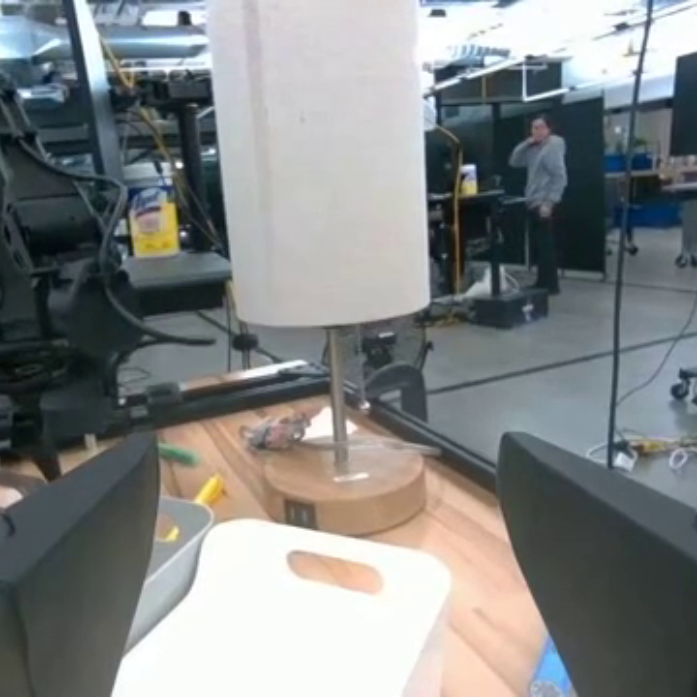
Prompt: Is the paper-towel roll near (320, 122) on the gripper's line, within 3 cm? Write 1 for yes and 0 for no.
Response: 0

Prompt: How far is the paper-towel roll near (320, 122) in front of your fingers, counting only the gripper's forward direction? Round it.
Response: Close to 33 cm.

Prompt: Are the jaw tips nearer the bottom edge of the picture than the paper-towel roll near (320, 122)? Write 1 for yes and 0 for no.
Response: 1.

